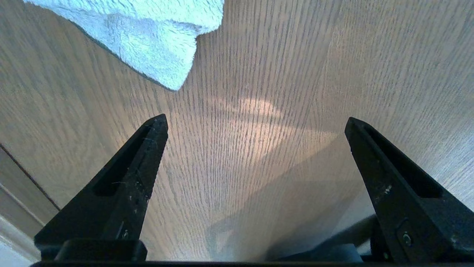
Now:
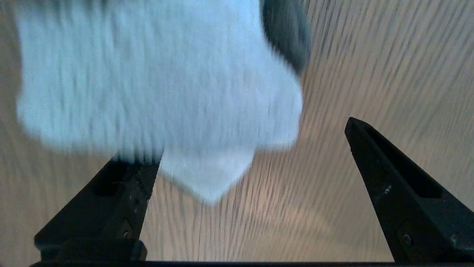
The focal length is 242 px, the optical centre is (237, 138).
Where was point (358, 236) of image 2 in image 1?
[302, 119]
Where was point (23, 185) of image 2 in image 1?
[30, 102]
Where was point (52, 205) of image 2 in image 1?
[56, 117]
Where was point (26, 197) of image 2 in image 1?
[34, 112]
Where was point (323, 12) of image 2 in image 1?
out of view
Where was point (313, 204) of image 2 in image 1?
[260, 93]
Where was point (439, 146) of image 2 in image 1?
[347, 28]
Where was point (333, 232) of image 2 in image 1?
[281, 117]
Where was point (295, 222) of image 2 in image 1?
[250, 111]
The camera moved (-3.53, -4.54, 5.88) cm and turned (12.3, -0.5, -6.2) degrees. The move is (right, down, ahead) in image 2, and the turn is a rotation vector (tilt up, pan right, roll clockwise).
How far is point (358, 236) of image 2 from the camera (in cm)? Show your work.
Same point in image 1: (302, 119)
Lens distortion: small
With the camera's turn undone = (302, 119) rotated by (-12.3, 0.5, 6.2) degrees = (304, 178)
Parallax in y = 178 - 236 = -58 px
Pixels from centre = 178 - 138 = 40 px
Depth = (focal length * move down - pixels from centre * move ahead) / parallax = (242 * (-4.54) - 40 * 5.88) / (-58) = (-1098.68 - 235.2) / (-58) = -1333.88 / (-58) = 23.0 cm
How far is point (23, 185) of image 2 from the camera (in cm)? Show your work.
Same point in image 1: (30, 102)
Lens distortion: small
With the camera's turn undone = (30, 102) rotated by (-12.3, 0.5, 6.2) degrees = (40, 133)
Parallax in y = 133 - 185 = -52 px
Pixels from centre = 133 - 138 = -5 px
Depth = (focal length * move down - pixels from centre * move ahead) / parallax = (242 * (-4.54) - (-5) * 5.88) / (-52) = (-1098.68 - (-29.4)) / (-52) = -1069.28 / (-52) = 20.6 cm
